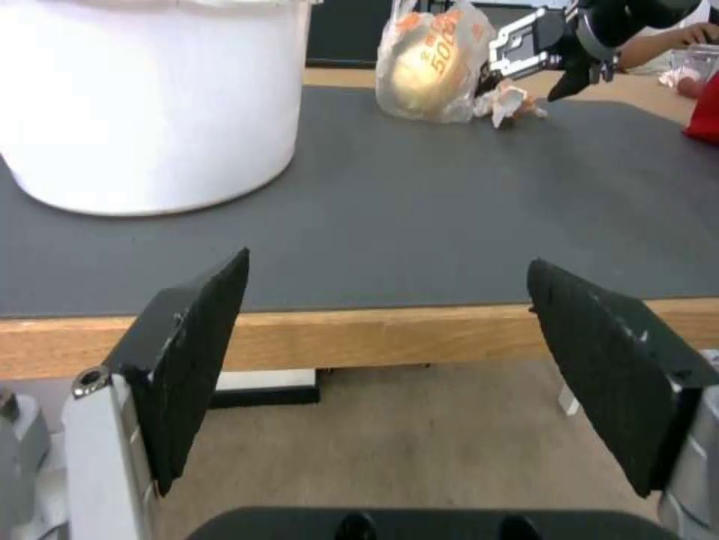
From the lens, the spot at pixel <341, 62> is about 59.3 cm away.
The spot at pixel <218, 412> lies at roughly 110.0 cm from the camera.
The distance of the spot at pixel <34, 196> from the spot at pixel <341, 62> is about 47.6 cm.
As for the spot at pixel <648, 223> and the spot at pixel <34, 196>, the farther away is the spot at pixel <648, 223>.
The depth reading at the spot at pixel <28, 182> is 19.4 cm.
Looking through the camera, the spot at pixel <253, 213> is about 22.3 cm away.
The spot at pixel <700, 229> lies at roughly 24.9 cm from the camera.
